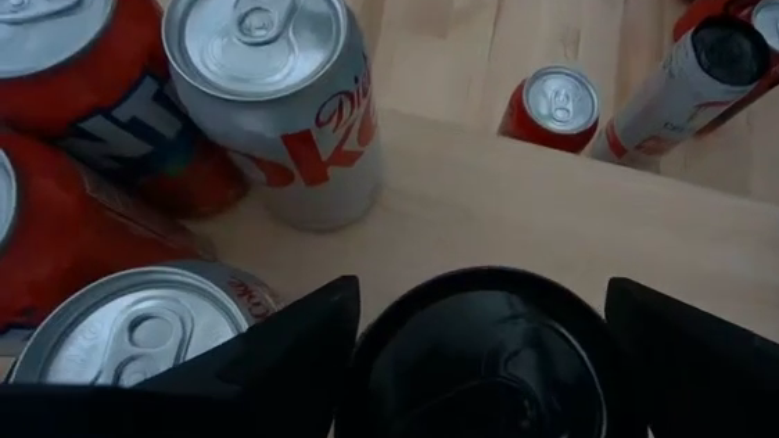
**Question:** In the camera image, is it false that the red can near (552, 112) isn't on the silver can near (715, 64)'s right?
**Answer:** No

**Question:** Looking from the camera, on which side of the silver can near (715, 64) would you find the red can near (552, 112), left or right?
**Answer:** Left

